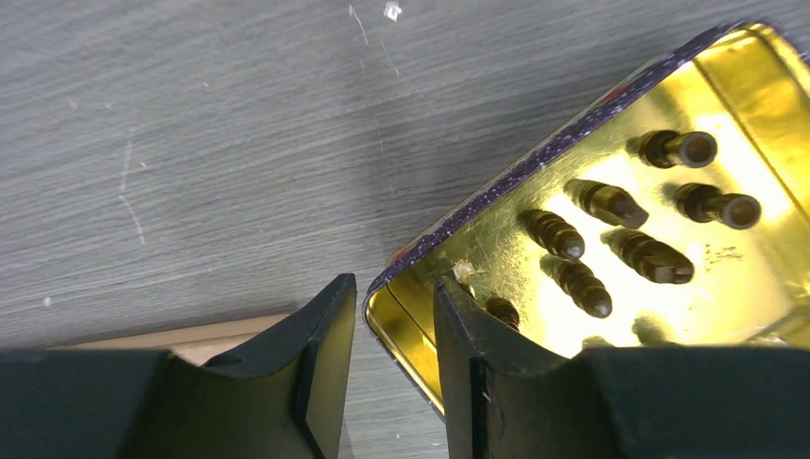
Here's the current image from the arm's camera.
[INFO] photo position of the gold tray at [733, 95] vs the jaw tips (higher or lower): Higher.
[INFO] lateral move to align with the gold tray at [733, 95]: Right 14.0 centimeters.
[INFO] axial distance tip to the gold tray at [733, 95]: 6.8 centimeters.
